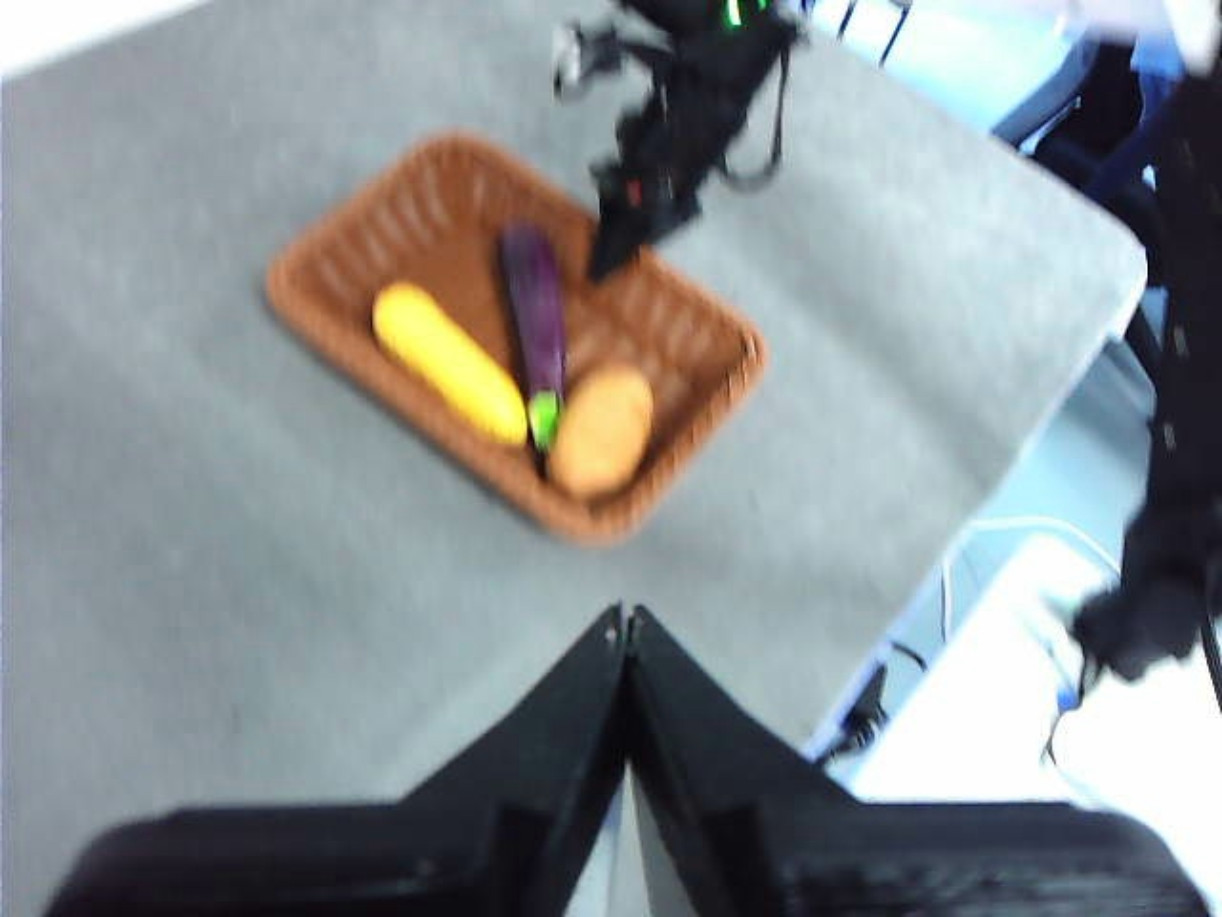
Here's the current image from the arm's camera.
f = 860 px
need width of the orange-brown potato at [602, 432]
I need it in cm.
6.2cm
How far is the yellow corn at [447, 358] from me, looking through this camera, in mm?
577mm
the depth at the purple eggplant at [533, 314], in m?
0.621m
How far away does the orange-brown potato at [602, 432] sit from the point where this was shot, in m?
0.558m
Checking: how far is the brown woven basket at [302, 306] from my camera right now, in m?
0.562m
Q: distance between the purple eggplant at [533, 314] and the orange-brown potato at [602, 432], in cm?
11.9cm
